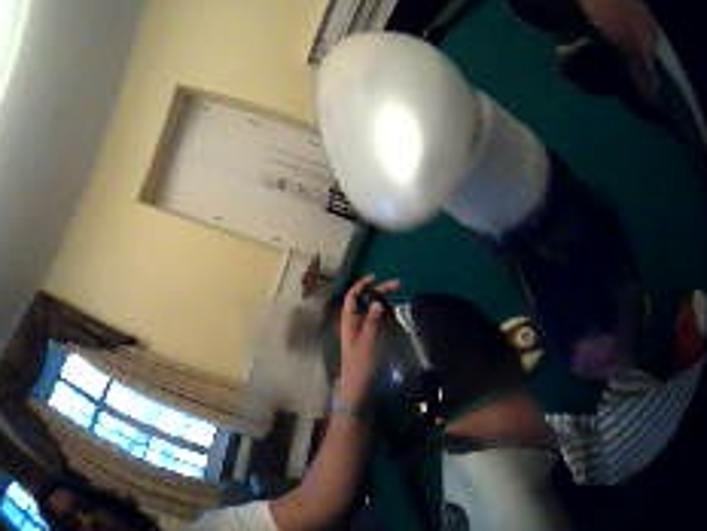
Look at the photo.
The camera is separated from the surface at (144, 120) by 167 cm.
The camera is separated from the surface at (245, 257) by 232 cm.
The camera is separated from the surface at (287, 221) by 268 cm.
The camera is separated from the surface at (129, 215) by 185 cm.
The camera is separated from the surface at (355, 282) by 77 cm.
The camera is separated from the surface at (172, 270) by 203 cm.
